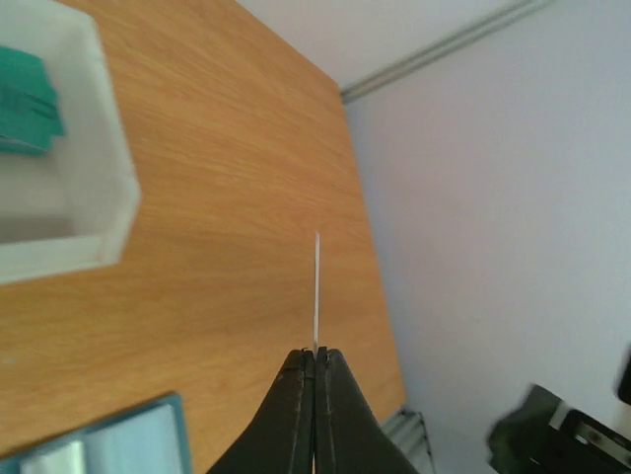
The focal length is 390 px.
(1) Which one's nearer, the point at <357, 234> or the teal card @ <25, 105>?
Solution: The teal card @ <25, 105>
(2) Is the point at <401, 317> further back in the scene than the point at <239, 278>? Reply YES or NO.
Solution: YES
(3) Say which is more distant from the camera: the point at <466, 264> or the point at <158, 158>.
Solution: The point at <466, 264>
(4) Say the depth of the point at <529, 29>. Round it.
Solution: 72 centimeters
